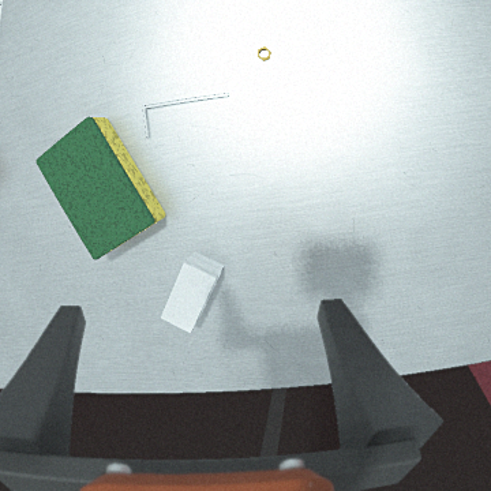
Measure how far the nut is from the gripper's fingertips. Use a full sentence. The gap from the gripper tips to the nut is around 9.1 in.
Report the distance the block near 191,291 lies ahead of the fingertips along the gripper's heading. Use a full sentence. In the gripper's forward direction, the gap from the tips to the block near 191,291 measures 5.6 in.
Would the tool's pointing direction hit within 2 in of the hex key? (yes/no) yes
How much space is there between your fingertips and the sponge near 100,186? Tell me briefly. Distance from the fingertips to the sponge near 100,186: 8.5 in.
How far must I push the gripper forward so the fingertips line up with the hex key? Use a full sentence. Projected onto the approach axis, the distance from the fingertips to the hex key comes to 9.0 in.
